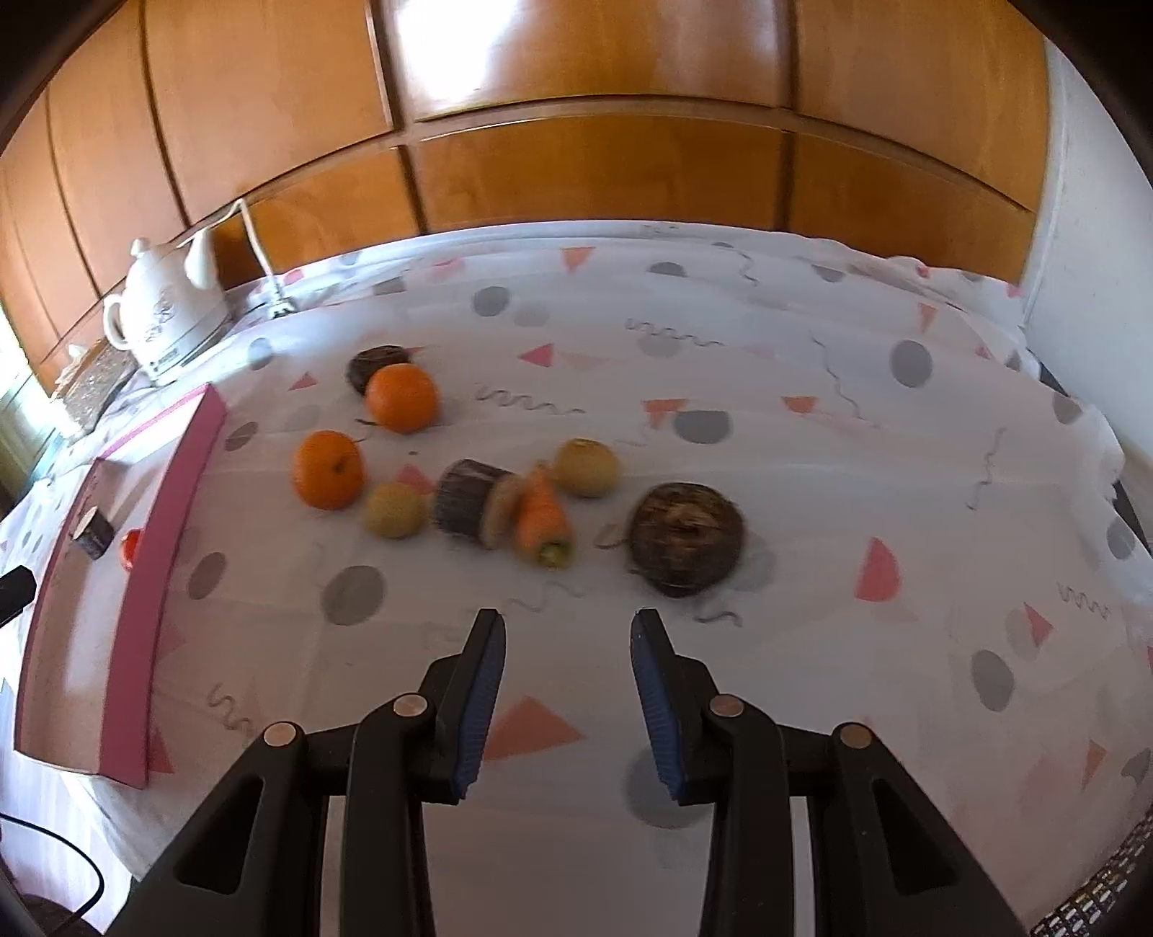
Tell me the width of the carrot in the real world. From the image, the width of the carrot is estimated at 18 millimetres.
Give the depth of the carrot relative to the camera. From the look of it, the carrot is 166 millimetres from the camera.
